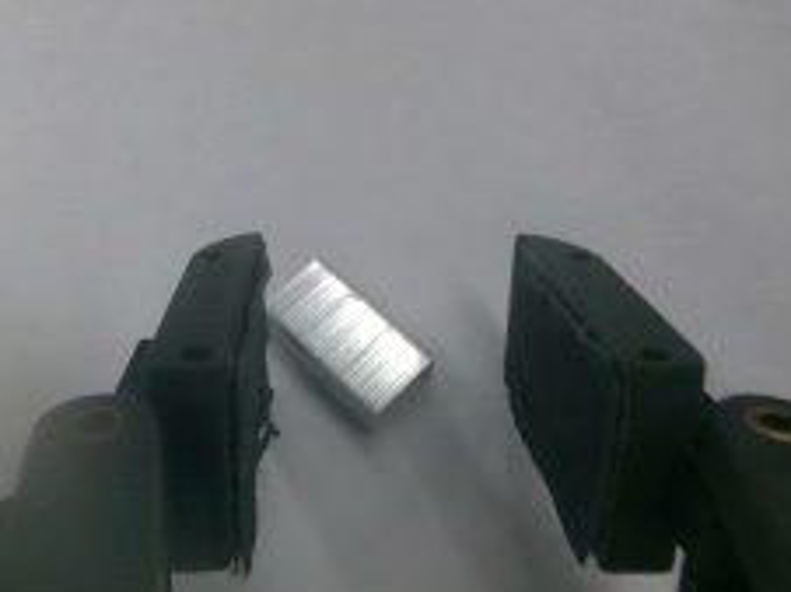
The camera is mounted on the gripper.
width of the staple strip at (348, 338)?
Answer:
1.3 cm
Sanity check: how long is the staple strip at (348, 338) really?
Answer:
2.5 cm
